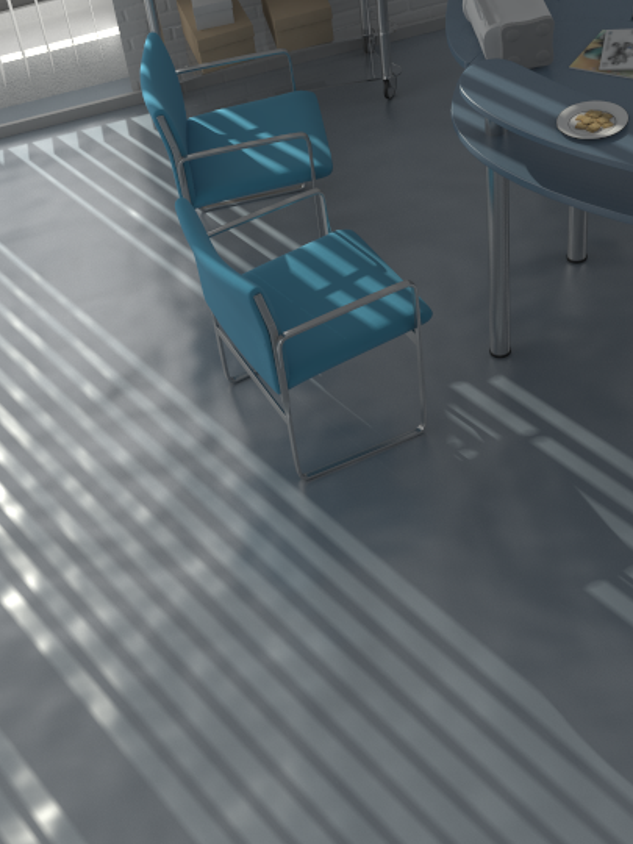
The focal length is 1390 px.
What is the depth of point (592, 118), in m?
3.258
